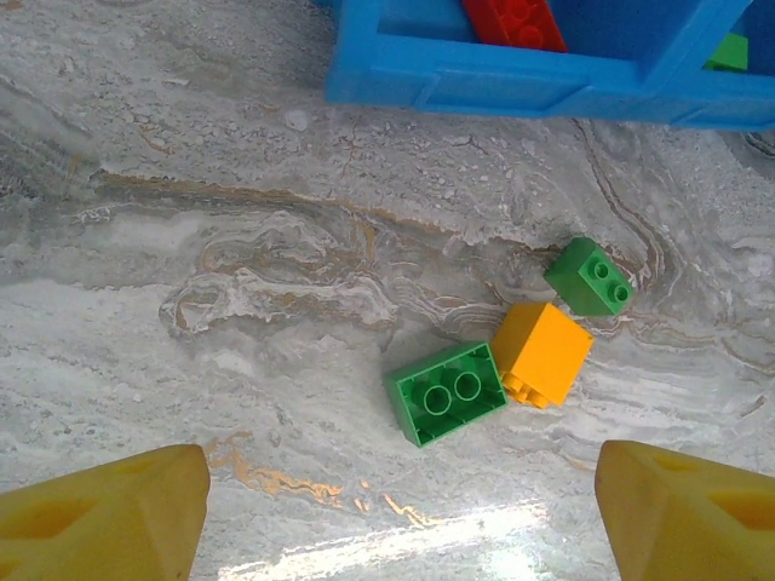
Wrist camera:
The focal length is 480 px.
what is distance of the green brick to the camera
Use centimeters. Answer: 21.4 cm
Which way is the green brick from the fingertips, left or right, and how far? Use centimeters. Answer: 2.2 cm right
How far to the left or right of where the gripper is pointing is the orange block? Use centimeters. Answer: 6.7 cm right
